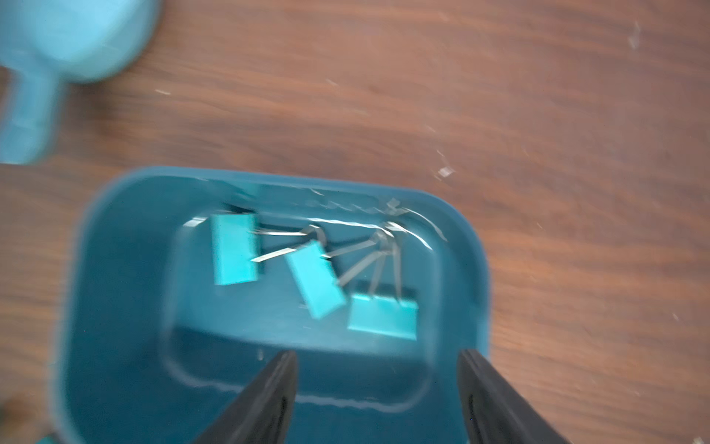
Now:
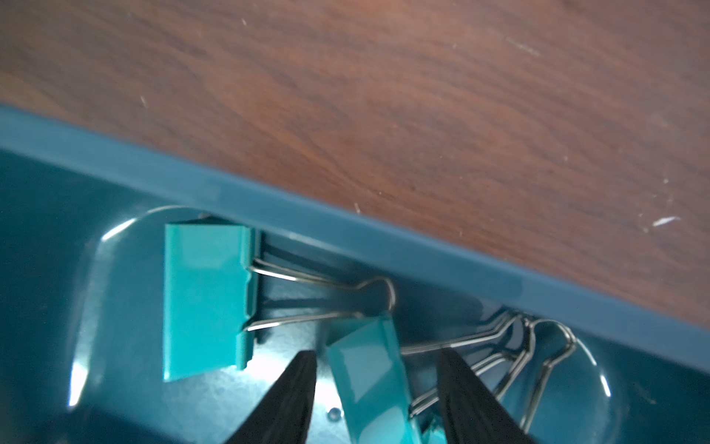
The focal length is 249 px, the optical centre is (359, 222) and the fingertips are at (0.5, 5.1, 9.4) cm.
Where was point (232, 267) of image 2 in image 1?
[245, 233]
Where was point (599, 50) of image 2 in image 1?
[394, 106]
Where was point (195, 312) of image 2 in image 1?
[232, 252]
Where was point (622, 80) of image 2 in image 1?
[408, 116]
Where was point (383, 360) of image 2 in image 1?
[317, 260]
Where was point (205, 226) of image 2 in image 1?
[229, 217]
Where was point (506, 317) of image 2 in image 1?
[378, 232]
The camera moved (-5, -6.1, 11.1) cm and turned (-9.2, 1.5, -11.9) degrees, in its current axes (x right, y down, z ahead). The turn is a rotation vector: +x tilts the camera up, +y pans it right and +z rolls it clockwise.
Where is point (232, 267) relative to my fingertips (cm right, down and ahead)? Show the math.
Same point in image 1: (245, 233)
Lens distortion: small
With the camera's turn undone = (245, 233) rotated by (9.2, -1.5, 11.9) degrees = (240, 168)
Disparity in y = 168 - 267 = -99 px
Pixels from centre = 168 - 222 = -54 px
Depth = (focal length * move down - pixels from centre * move ahead) / disparity = (249 * (-6.1) - (-54) * 11.1) / (-99) = (-1518.9 - (-599.4)) / (-99) = -919.5 / (-99) = 9.3 cm
Right of the camera = (x - centre x) * depth / focal length = (232 - 359) * 9.3 / 249 = -4.7 cm
Down from the camera = (y - centre y) * depth / focal length = (267 - 222) * 9.3 / 249 = 1.7 cm
Offset = (right, down, depth) - fingertips = (-4.7, 1.7, 9.3) - (0.5, 5.1, 9.4) = (-5.2, -3.4, -0.1) cm
Between the fingers? no
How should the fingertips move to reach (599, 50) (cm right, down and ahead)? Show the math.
Same point in image 1: (394, 106)
Lens distortion: small
With the camera's turn undone = (394, 106) rotated by (9.2, -1.5, 11.9) degrees = (420, 64)
Disparity in x = 420 - 599 = -179 px
Pixels from centre = 420 - 359 = 61 px
Depth = (focal length * move right - pixels from centre * move ahead) / disparity = (249 * (-5) - 61 * 11.1) / (-179) = (-1245 - 677.1) / (-179) = -1922.1 / (-179) = 10.7 cm
Right of the camera: about 10.4 cm
Down from the camera: about -6.9 cm
Offset = (right, down, depth) - fingertips = (10.4, -6.9, 10.7) - (0.5, 5.1, 9.4) = (9.9, -12.0, 1.3) cm
Between the fingers? no
